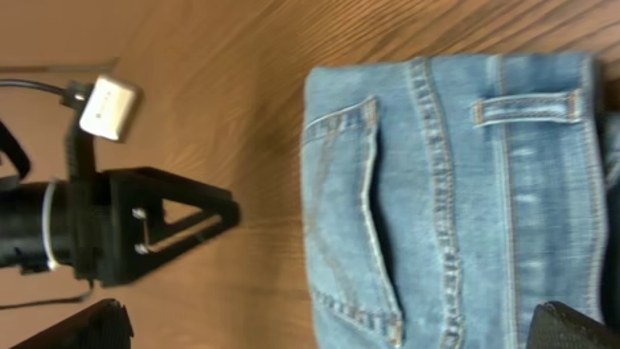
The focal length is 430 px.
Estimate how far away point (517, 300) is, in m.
0.192
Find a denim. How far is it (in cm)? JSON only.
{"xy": [481, 181], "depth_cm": 19.6}
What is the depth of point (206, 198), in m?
0.277
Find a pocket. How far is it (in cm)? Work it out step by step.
Pixel: (352, 291)
Endpoints: (333, 113), (358, 326)
Span in the image = sqrt((358 - 333)^2 + (326 - 113)^2) = 214 px
True span: about 13.3 cm
Distance from the camera = focal length * true span / span in the image = 430 * 13.3 / 214 = 26.7 cm
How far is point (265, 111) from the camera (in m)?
0.445
